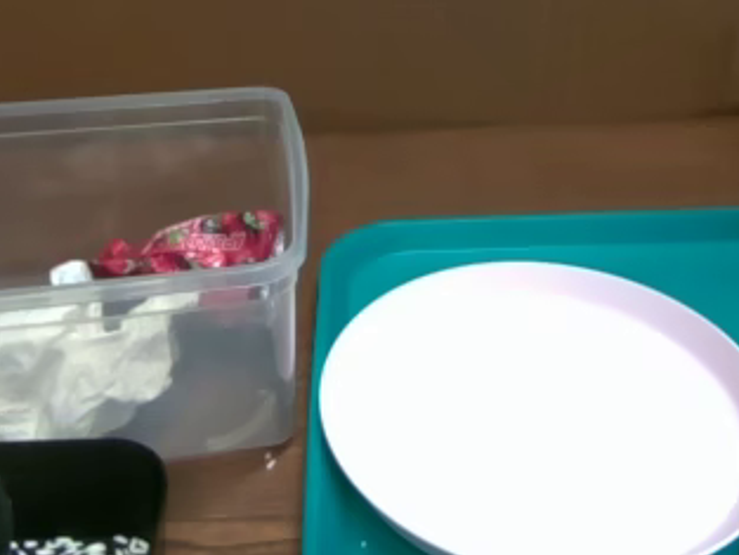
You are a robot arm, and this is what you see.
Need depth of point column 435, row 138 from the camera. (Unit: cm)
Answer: 60.4cm
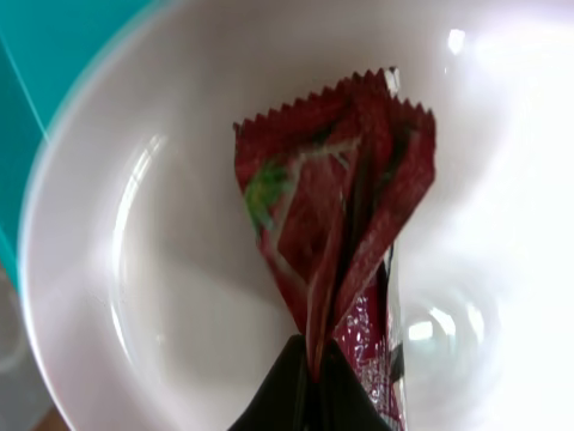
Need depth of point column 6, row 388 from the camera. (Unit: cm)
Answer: 14.5cm
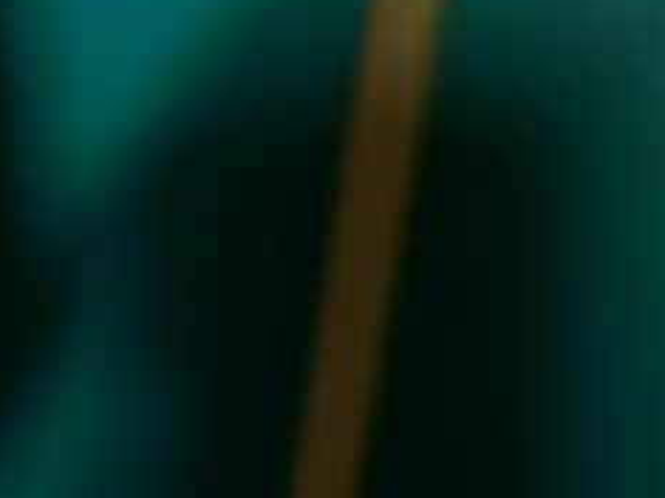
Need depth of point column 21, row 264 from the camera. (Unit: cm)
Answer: 9.2cm
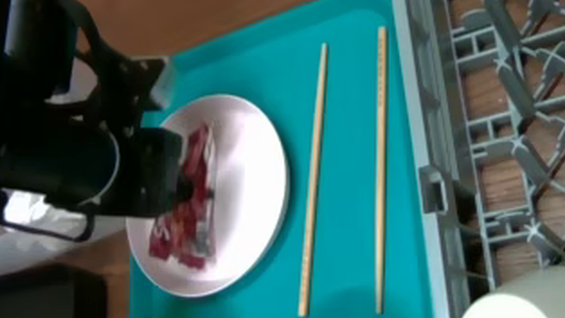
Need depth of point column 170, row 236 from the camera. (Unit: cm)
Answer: 54.0cm
